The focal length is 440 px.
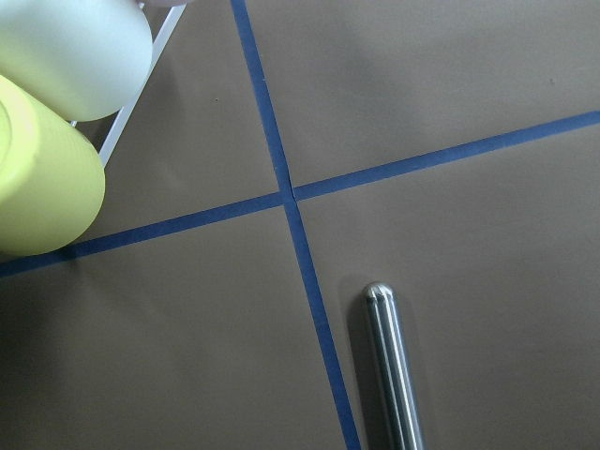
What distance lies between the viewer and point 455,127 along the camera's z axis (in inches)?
12.24

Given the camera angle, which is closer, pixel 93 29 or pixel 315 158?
pixel 93 29

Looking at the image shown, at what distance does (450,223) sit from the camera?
310 mm

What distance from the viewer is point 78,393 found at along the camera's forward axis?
301 mm

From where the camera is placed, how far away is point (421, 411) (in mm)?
308

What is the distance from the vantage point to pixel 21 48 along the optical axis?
168 mm

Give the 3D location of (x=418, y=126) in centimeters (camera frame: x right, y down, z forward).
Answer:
(8.4, -7.2, 31.0)

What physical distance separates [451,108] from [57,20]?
0.25 metres

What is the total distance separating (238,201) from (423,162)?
0.13m

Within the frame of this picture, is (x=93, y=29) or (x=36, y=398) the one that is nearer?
(x=93, y=29)

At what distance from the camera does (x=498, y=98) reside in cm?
31.2

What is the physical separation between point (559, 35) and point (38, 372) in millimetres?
440

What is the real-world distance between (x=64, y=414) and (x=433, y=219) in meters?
0.29

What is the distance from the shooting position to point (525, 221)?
31.1cm

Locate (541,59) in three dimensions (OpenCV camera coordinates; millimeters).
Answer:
(174, -121, 313)

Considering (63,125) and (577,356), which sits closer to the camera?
(63,125)

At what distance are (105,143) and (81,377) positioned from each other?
0.531ft

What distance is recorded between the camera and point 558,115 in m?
0.31

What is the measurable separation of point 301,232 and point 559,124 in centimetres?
20.1

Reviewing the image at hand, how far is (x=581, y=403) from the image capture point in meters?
0.31

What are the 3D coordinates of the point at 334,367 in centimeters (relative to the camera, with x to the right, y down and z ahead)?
(2.4, 9.8, 30.7)
